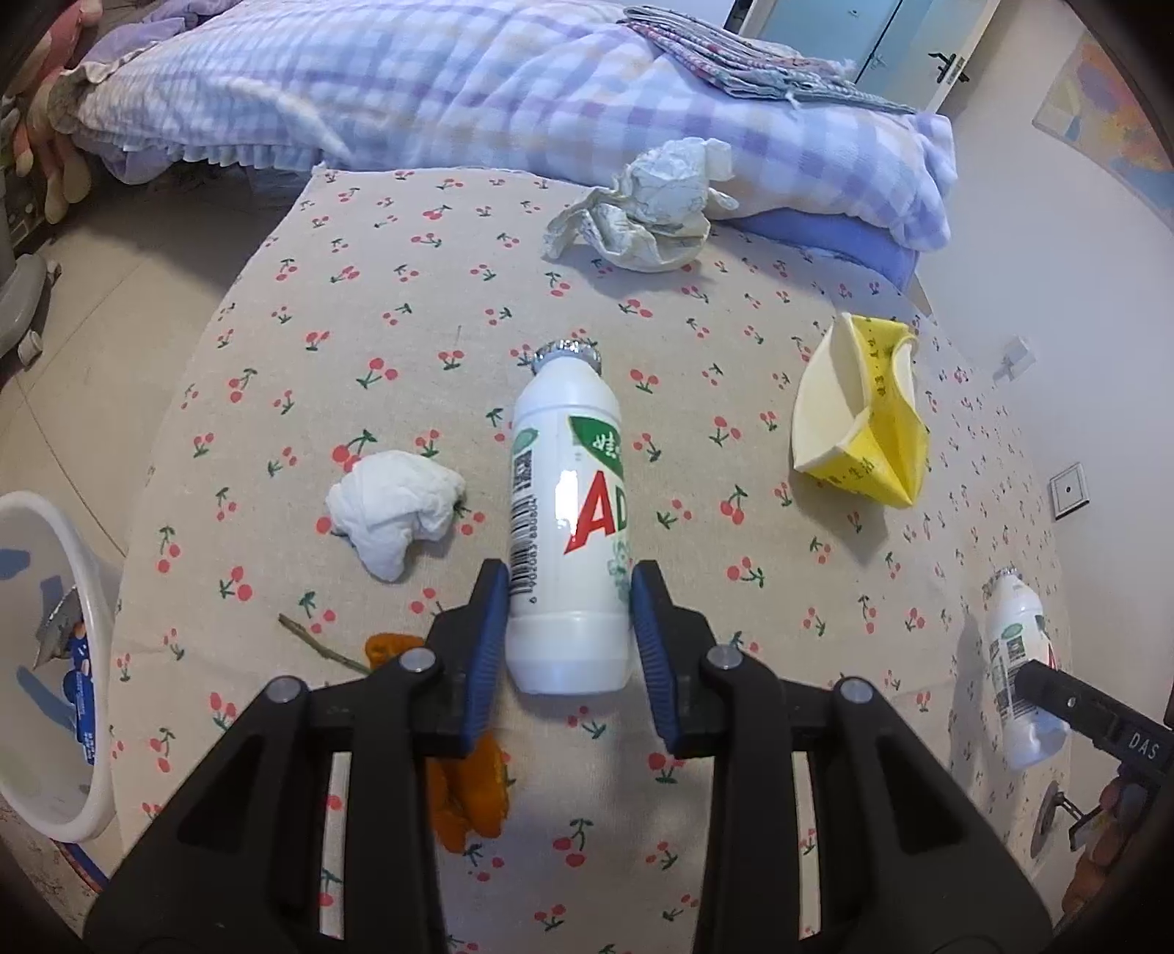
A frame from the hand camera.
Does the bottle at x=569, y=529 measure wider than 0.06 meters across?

No.

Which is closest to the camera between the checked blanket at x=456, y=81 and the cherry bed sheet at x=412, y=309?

cherry bed sheet

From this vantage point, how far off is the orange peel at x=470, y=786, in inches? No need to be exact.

4

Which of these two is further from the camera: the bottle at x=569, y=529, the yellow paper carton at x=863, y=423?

yellow paper carton

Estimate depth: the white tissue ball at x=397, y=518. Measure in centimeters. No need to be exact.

12

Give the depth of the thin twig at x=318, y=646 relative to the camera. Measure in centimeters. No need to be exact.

12

